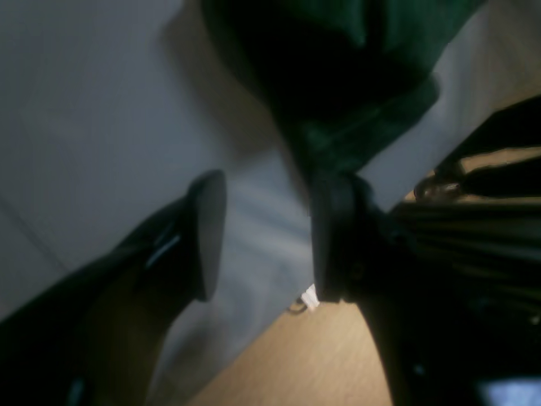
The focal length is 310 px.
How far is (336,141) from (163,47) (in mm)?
92

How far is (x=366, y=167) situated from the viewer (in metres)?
0.176

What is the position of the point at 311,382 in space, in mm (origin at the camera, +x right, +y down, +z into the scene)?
(138, 593, 1001)

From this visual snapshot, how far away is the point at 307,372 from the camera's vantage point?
99.5 cm

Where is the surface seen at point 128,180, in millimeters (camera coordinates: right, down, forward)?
(-61, -10, 134)

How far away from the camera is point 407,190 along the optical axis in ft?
0.614

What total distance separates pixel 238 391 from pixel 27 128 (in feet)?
3.252

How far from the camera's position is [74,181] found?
5.02 inches

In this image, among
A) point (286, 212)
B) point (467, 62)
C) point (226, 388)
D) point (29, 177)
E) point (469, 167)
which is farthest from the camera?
point (469, 167)

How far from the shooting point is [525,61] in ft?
0.725

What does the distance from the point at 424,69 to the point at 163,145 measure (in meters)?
0.138

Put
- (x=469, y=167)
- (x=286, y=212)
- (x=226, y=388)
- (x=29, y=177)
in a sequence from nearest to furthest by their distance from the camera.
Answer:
1. (x=29, y=177)
2. (x=286, y=212)
3. (x=226, y=388)
4. (x=469, y=167)

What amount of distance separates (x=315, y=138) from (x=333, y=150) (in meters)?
0.012

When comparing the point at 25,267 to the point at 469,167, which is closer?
the point at 25,267

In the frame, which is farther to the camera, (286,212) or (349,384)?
(349,384)

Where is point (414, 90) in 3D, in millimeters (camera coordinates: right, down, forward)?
(82, -64, 172)

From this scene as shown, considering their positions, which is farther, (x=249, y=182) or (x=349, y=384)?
(x=349, y=384)

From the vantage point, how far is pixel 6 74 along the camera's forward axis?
11.9 centimetres

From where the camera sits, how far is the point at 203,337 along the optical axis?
0.480 feet

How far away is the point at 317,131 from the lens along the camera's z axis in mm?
154

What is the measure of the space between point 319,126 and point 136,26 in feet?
0.304

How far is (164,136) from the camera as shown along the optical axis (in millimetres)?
139

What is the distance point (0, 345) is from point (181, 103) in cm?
11.4
